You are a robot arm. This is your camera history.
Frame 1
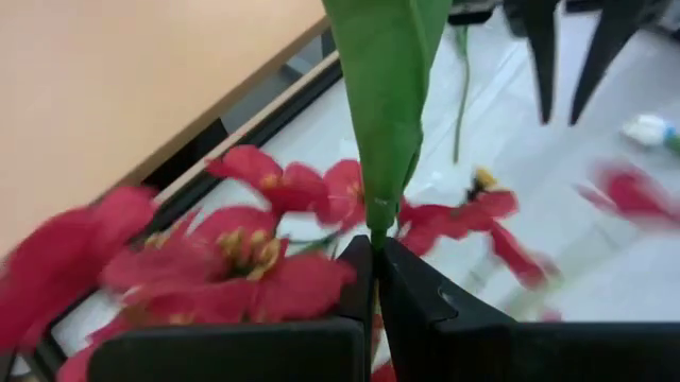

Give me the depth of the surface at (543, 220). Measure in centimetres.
About 41.1 centimetres
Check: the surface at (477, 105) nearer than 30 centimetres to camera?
No
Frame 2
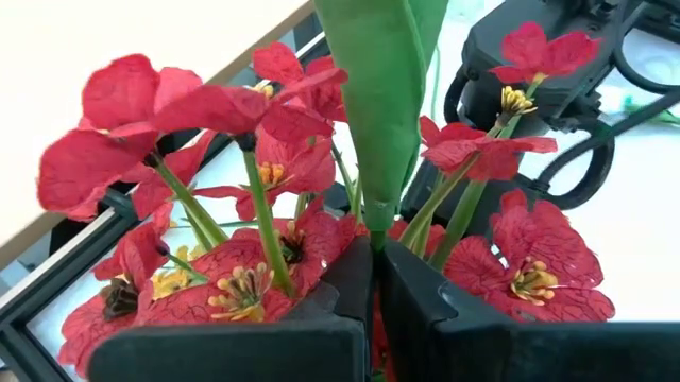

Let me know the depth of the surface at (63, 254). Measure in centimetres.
About 35.8 centimetres
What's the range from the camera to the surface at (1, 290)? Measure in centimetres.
About 33.9 centimetres
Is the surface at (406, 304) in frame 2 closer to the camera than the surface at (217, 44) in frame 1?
Yes
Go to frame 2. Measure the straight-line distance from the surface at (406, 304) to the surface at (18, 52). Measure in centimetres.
About 63.5 centimetres
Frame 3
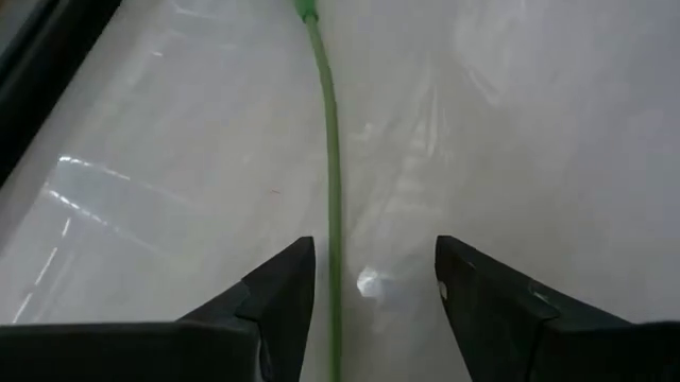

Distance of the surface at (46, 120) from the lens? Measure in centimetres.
About 17.2 centimetres
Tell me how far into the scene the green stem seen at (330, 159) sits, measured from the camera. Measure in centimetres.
About 13.2 centimetres
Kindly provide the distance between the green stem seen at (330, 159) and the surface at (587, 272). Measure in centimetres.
About 9.2 centimetres
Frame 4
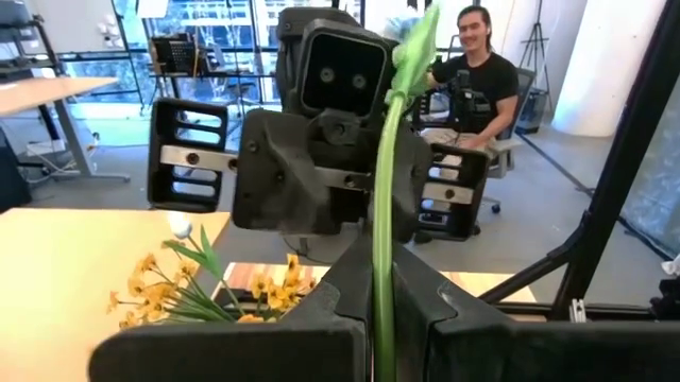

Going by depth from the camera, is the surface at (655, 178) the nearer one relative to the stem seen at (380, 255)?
No
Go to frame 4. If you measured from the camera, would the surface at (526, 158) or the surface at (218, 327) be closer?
The surface at (218, 327)
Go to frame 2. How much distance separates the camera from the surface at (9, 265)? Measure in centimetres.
About 35.0 centimetres
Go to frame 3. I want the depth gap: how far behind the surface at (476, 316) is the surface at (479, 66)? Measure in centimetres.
About 5.0 centimetres
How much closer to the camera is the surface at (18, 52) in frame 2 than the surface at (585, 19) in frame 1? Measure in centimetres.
11.2 centimetres
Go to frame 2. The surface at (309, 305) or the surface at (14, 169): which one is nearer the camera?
The surface at (309, 305)
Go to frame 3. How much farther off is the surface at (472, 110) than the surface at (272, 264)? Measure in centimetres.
About 4.1 centimetres
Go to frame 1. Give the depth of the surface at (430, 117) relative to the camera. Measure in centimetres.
About 48.1 centimetres
